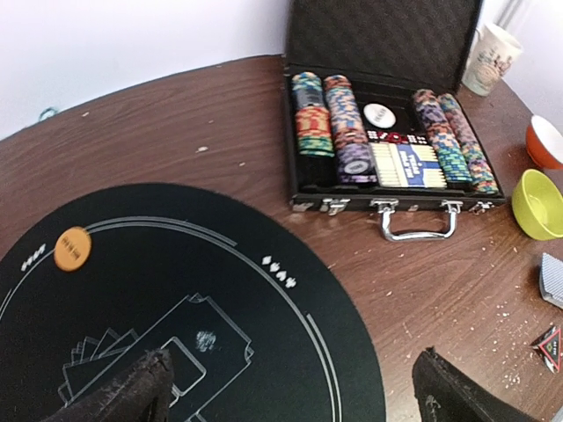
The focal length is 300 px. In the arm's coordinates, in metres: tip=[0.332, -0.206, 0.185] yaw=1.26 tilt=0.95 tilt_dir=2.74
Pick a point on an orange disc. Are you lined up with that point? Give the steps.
Orange disc: at (73, 246)
Where the gripper would land if lowered vertically: (271, 369)
Error right in the image: about -0.223 m
Error up in the image: about 0.100 m
Image right, in the arm's axes = (cos(yaw), sin(yaw)) = (cos(1.26), sin(1.26)) = (0.306, 0.952)
Image up, in the arm's axes = (-sin(yaw), cos(yaw)) = (-0.952, 0.306)
Move = error right * image right + error up * image up = -0.223 * (0.306, 0.952) + 0.100 * (-0.952, 0.306) = (-0.163, -0.182) m
New position = tip + move = (0.332, -0.206) + (-0.163, -0.182) = (0.169, -0.388) m
Length of the move = sqrt((-0.163)^2 + (-0.182)^2) = 0.244 m
Lined up (within 0.02 m)? 0.244 >= 0.02, so no
